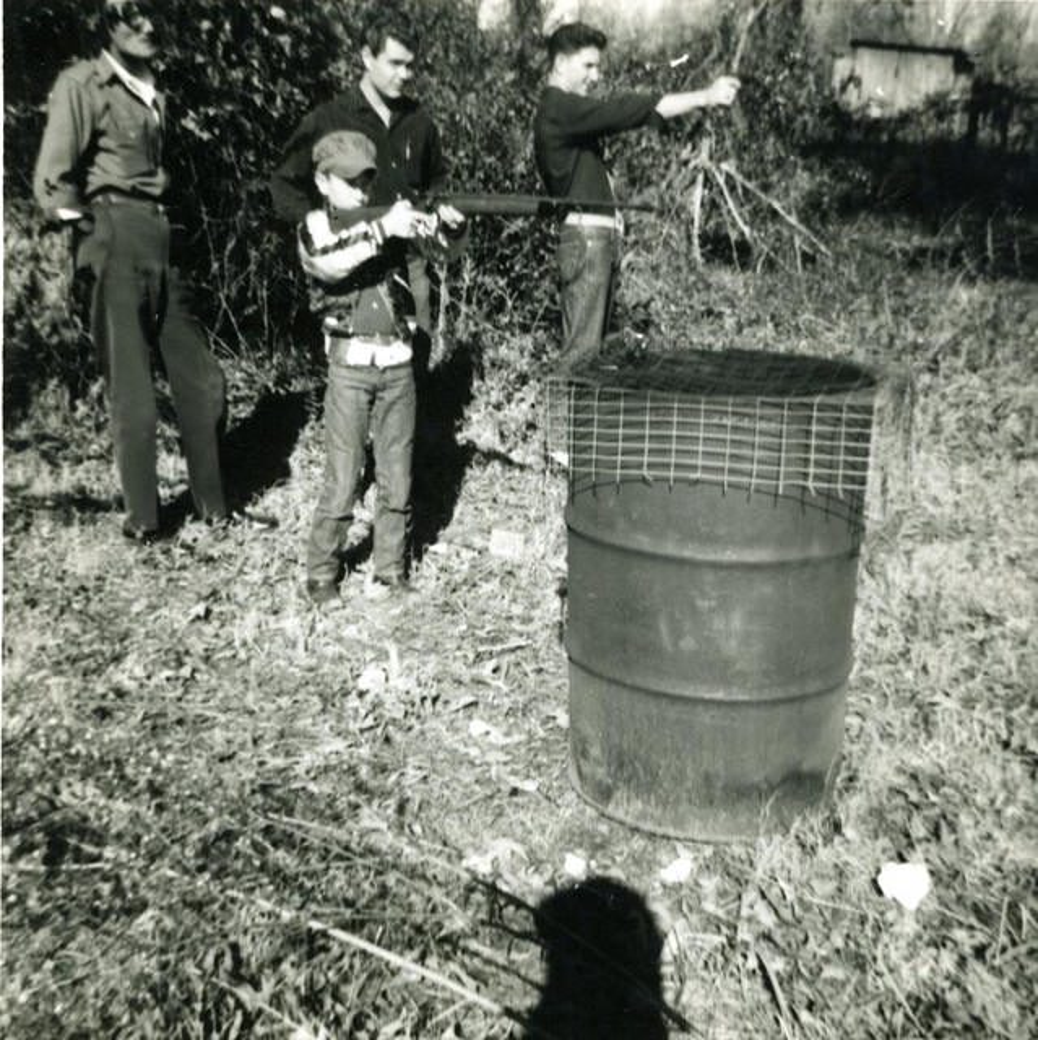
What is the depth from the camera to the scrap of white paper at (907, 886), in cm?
267.8
